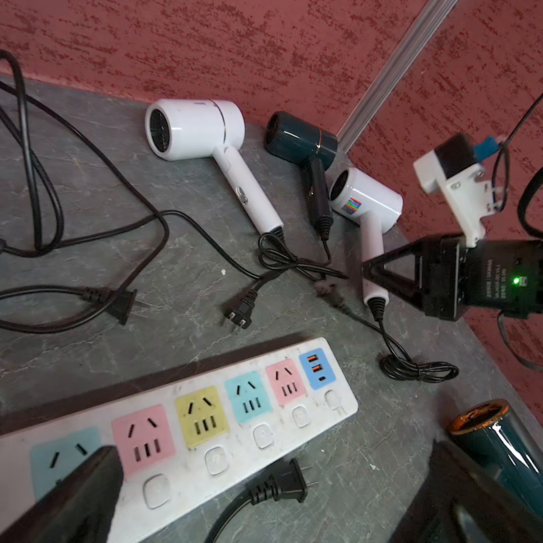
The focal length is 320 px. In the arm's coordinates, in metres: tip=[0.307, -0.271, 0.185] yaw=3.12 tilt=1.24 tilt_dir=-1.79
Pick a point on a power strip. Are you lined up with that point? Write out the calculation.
Power strip: pixel (201, 431)
Spot straight below the gripper: (156, 518)
Error right in the picture ~ 0.020 m
Error up in the picture ~ 0.049 m
Picture right, in the arm's axes = (cos(yaw), sin(yaw)) = (cos(3.12), sin(3.12)) = (-1.000, 0.022)
Picture up, in the arm's axes = (-sin(yaw), cos(yaw)) = (-0.022, -1.000)
Move = error right * picture right + error up * picture up = 0.020 * (-1.000, 0.022) + 0.049 * (-0.022, -1.000) = (-0.021, -0.049) m
New position = tip + move = (0.307, -0.271) + (-0.021, -0.049) = (0.286, -0.320) m
Length of the move = sqrt((-0.021)**2 + (-0.049)**2) = 0.053 m
Lined up (within 0.02 m)? 0.053 >= 0.02, so no
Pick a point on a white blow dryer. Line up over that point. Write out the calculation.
White blow dryer: pixel (192, 128)
Spot straight below the gripper: (156, 518)
Error right in the picture ~ -0.051 m, after correcting for the viewing angle (in raw pixels, the point is right of the landing spot)
Error up in the picture ~ 0.360 m
Picture right, in the arm's axes = (cos(yaw), sin(yaw)) = (cos(3.12), sin(3.12)) = (-1.000, 0.022)
Picture up, in the arm's axes = (-sin(yaw), cos(yaw)) = (-0.022, -1.000)
Move = error right * picture right + error up * picture up = -0.051 * (-1.000, 0.022) + 0.360 * (-0.022, -1.000) = (0.043, -0.361) m
New position = tip + move = (0.307, -0.271) + (0.043, -0.361) = (0.350, -0.632) m
Length of the move = sqrt(0.043**2 + (-0.361)**2) = 0.364 m
Lined up already (within 0.02 m)? 0.364 >= 0.02, so no
